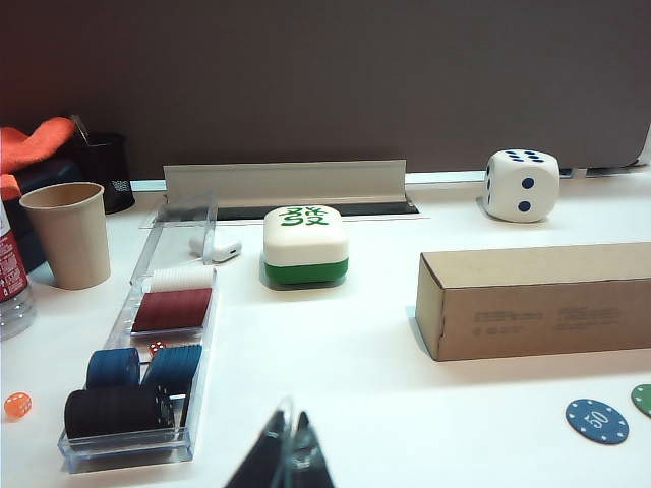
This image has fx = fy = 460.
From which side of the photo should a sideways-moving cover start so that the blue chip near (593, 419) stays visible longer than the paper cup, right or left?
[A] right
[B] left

B

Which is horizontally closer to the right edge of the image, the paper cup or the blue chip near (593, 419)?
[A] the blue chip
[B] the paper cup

A

